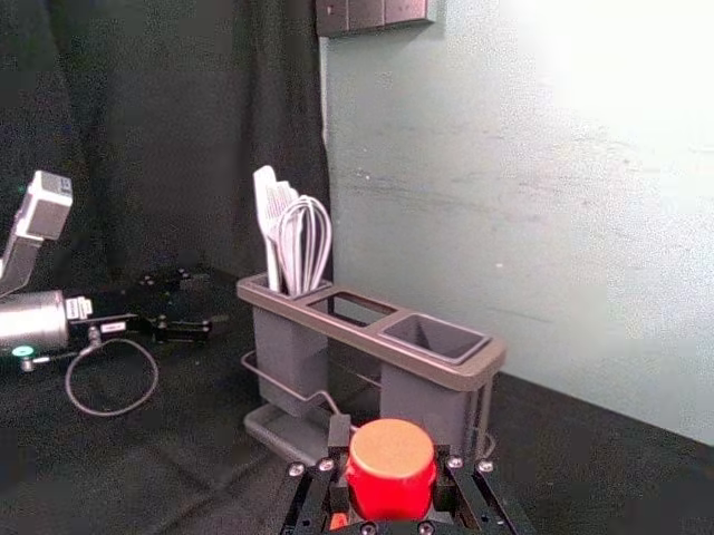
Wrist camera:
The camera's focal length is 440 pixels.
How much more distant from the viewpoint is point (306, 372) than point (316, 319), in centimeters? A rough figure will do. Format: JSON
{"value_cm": 7}
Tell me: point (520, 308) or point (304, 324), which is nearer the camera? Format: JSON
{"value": "point (304, 324)"}
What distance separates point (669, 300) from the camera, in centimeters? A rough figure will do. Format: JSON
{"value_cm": 68}
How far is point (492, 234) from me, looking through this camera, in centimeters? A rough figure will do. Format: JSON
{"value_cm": 83}
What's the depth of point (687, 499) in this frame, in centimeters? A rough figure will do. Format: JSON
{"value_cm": 38}
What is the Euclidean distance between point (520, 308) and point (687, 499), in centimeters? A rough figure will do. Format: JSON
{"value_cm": 48}
